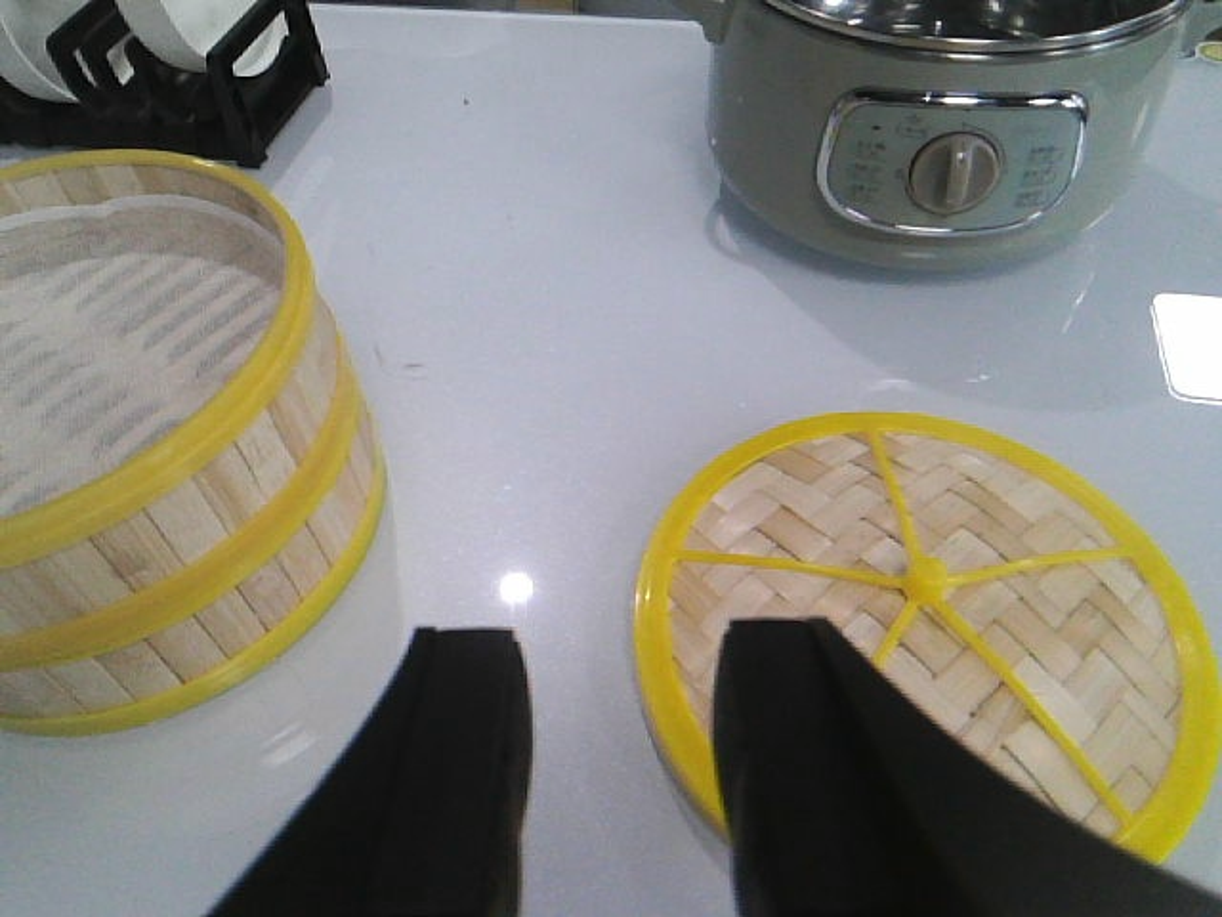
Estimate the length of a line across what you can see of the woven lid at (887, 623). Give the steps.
Actual size: about 21.6 cm
Opposite edges: (637, 604), (1208, 649)
Size in the image = sqrt((1208 - 637)^2 + (649 - 604)^2) = 573 px
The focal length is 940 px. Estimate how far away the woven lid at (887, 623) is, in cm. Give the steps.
Distance = focal length * actual size / size in the image = 940 * 21.6 / 573 = 35.4 cm
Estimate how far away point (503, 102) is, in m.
0.67
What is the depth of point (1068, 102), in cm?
42.8
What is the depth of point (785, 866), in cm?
7.6
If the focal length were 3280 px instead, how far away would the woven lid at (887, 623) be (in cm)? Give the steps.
Distance = focal length * actual size / size in the image = 3280 * 21.6 / 573 = 123.6 cm
